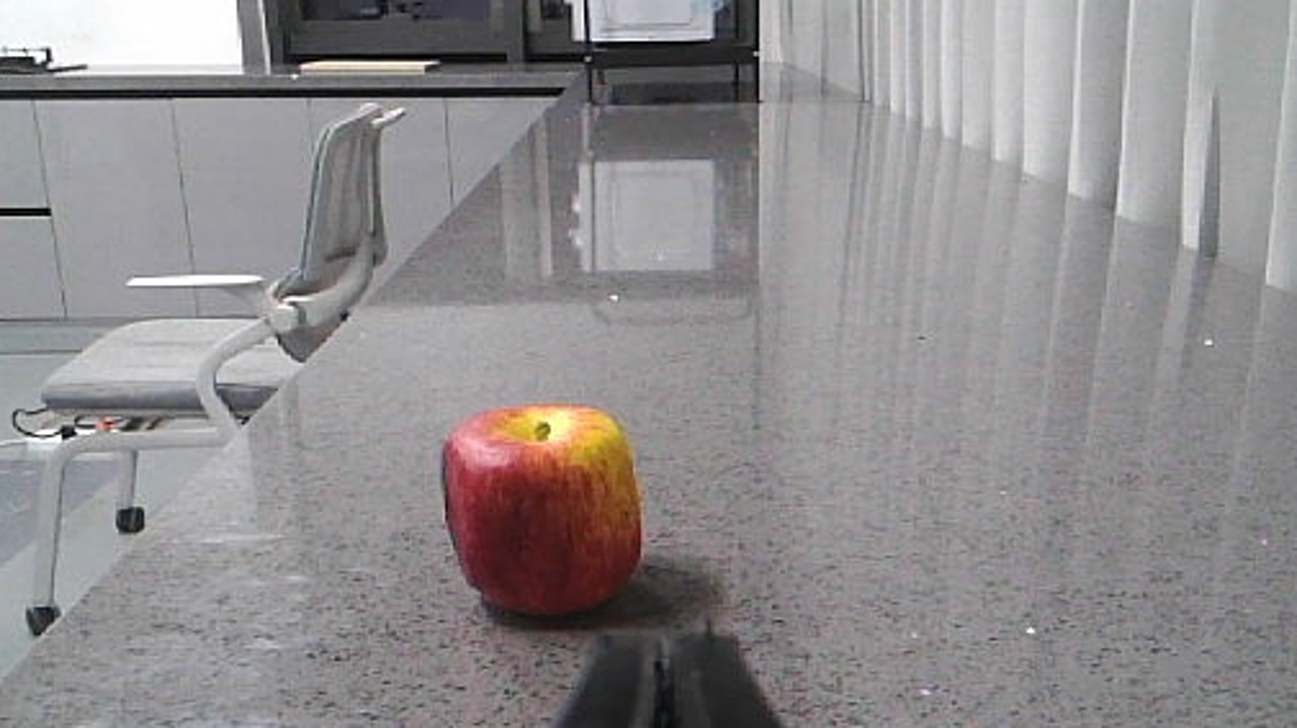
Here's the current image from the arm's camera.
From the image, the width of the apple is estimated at 0.066 m.
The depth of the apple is 0.415 m.
